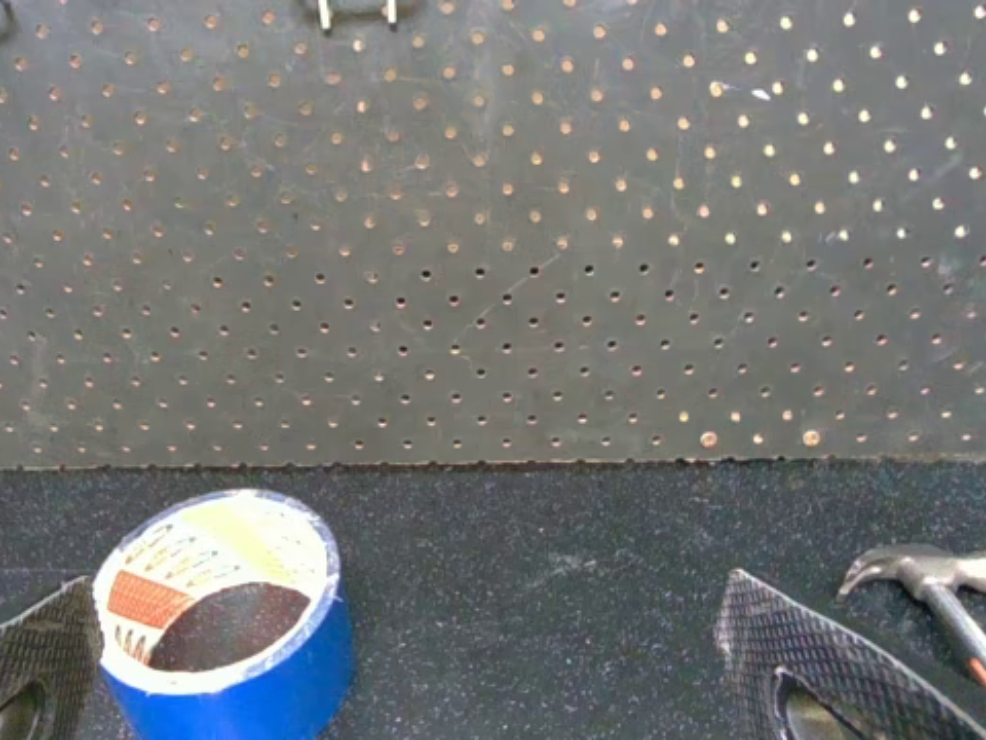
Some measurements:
In the camera view, does sliding the tape roll @ 226,613 away from the hammer @ 935,580 mean moving it right or left?
left
If someone named the wrong side of the hammer @ 935,580 for the tape roll @ 226,613 from the camera's view, which side would a correction say: left or right?
left
